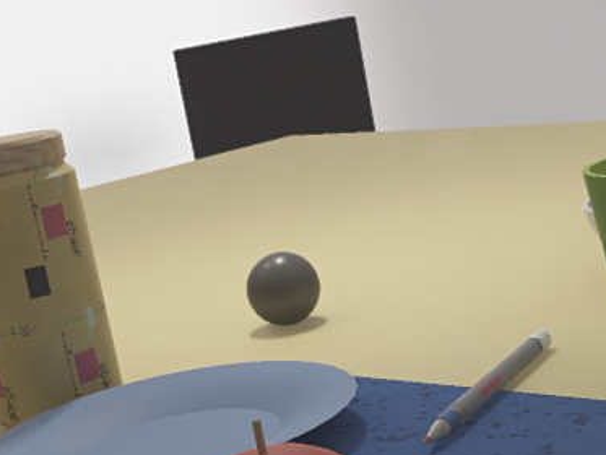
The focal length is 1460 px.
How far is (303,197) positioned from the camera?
135.9 centimetres

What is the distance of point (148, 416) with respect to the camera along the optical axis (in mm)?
688

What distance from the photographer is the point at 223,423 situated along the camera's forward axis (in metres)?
0.660

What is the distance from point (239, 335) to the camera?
84.7cm

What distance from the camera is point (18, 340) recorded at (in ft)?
2.327
